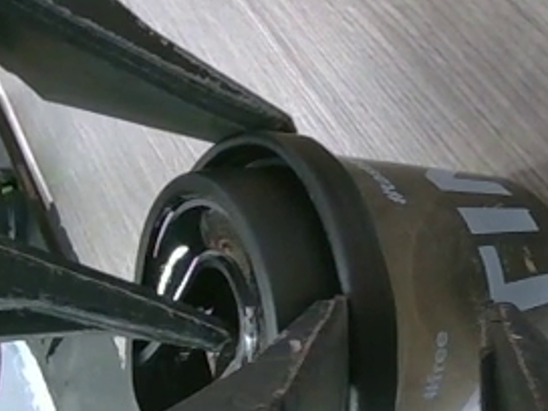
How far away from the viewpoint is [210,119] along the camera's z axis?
18.7 cm

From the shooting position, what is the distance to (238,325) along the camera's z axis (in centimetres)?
17.4

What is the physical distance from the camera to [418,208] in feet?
0.561

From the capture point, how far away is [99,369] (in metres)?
0.497

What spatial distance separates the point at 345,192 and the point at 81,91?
7.6 centimetres

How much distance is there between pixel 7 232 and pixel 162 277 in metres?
0.387

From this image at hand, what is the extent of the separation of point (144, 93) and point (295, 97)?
148 millimetres

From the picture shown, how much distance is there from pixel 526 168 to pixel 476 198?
0.155ft

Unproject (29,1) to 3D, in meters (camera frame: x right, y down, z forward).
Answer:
(-0.046, -0.039, 0.164)

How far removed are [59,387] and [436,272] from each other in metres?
0.436

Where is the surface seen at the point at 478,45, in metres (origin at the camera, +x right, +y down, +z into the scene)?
(0.065, -0.051, 0.245)

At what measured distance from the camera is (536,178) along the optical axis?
228 millimetres

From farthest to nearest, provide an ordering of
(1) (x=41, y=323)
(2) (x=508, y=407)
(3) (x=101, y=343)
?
(3) (x=101, y=343) > (1) (x=41, y=323) > (2) (x=508, y=407)

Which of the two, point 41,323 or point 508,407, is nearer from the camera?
point 508,407

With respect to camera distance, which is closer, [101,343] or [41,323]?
[41,323]

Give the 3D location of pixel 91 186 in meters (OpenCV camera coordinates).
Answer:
(-0.105, -0.011, 0.494)

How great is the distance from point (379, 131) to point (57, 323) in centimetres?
14.0

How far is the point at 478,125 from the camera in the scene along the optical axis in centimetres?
24.6

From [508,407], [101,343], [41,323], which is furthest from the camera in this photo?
[101,343]

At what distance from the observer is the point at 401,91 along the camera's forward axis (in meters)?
0.274

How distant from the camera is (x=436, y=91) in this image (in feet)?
0.855

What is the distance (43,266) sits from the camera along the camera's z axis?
0.159 m
